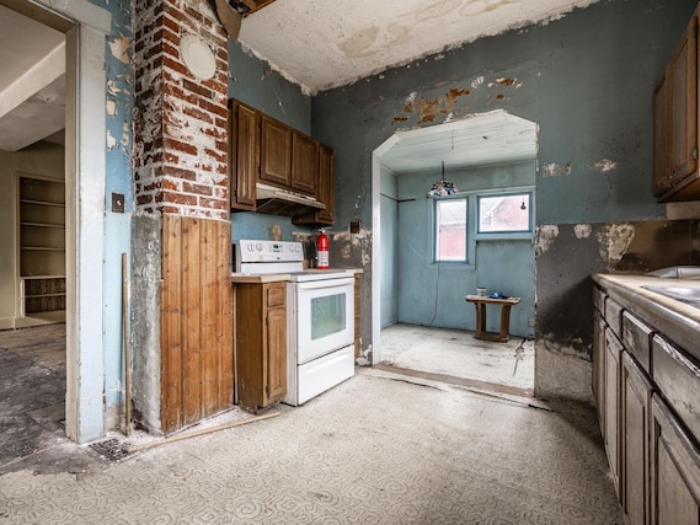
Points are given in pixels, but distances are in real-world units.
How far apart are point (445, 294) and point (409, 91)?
346 cm

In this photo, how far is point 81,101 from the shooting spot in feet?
6.32

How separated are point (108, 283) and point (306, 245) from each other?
2001 millimetres

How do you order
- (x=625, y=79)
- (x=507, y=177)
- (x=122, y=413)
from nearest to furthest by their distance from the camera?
(x=122, y=413), (x=625, y=79), (x=507, y=177)

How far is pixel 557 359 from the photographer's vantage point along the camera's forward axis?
8.93ft

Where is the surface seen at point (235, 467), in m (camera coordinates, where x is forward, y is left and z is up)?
(1.76, 0.59, -1.05)

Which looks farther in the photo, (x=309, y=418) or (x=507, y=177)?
(x=507, y=177)

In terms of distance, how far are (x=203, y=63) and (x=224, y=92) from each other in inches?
8.5

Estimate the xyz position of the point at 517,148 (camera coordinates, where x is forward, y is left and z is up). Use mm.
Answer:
(4811, -2259, 1551)

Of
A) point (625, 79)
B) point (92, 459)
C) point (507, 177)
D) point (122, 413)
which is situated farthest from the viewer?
point (507, 177)

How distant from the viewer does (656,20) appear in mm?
2431

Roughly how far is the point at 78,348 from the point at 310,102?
10.5 feet

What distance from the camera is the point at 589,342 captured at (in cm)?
262

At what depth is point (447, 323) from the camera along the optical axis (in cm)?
581

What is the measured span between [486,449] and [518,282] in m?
3.83

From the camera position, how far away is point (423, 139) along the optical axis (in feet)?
14.7

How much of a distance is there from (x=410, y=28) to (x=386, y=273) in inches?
147

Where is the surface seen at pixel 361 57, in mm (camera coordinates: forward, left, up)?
(3274, -99, 1922)

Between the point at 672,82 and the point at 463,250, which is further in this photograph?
the point at 463,250

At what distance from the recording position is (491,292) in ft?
18.0

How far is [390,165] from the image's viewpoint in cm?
569

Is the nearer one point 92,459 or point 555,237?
point 92,459

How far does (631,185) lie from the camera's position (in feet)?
8.22
